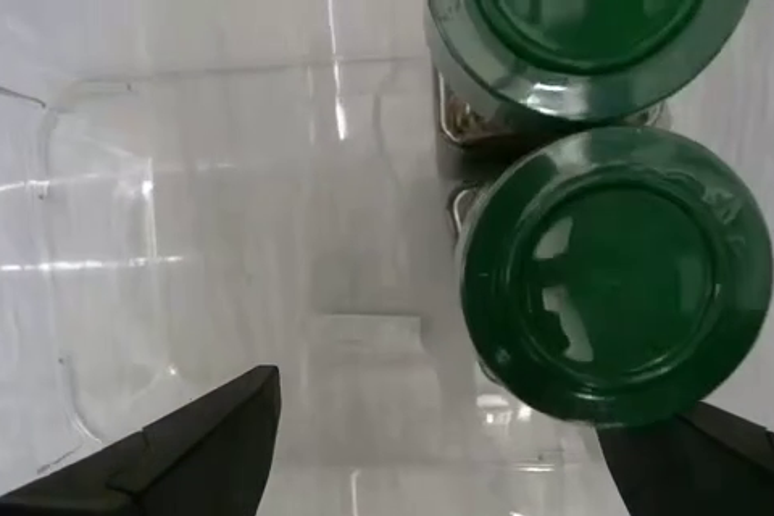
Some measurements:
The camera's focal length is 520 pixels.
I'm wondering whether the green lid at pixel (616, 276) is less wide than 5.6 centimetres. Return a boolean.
true
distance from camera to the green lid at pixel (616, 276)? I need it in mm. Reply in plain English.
The distance between the lens and the green lid at pixel (616, 276) is 69 millimetres.
